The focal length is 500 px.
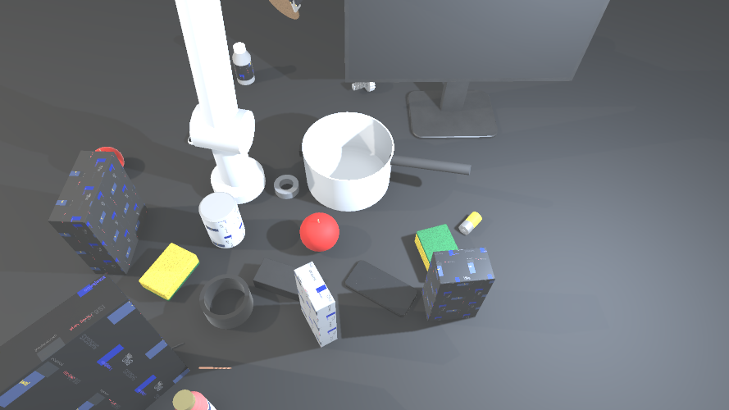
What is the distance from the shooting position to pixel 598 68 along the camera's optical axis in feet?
4.683

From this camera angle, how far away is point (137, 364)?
0.767 meters

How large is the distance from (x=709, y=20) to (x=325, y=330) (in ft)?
5.156

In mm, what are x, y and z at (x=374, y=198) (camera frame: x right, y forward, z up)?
(23, 1118, 14)

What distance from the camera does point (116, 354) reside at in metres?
0.711

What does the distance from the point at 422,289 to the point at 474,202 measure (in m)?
0.264

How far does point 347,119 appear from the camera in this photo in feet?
3.789

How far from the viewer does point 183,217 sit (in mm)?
1102

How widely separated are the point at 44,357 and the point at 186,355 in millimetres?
340

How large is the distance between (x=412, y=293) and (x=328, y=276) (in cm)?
17.7

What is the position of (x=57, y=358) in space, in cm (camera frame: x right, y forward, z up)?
(-38.2, 62.2, -19.1)

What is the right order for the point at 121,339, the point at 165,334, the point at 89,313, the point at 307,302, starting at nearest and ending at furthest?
1. the point at 89,313
2. the point at 121,339
3. the point at 307,302
4. the point at 165,334

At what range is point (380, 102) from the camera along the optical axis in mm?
1325

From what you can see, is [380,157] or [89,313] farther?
[380,157]

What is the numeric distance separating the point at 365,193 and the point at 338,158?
6.60 inches

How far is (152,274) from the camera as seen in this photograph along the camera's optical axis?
38.78 inches

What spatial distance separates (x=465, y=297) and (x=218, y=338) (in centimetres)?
47.1

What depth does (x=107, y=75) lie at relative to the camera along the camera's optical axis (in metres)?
1.359

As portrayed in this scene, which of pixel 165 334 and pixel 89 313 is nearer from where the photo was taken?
pixel 89 313

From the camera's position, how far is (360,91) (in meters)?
1.348

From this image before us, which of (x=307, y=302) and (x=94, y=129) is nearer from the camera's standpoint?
(x=307, y=302)

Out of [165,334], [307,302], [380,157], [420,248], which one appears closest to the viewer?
[307,302]

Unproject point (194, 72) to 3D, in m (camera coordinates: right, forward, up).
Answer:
(-0.299, 0.880, 0.234)
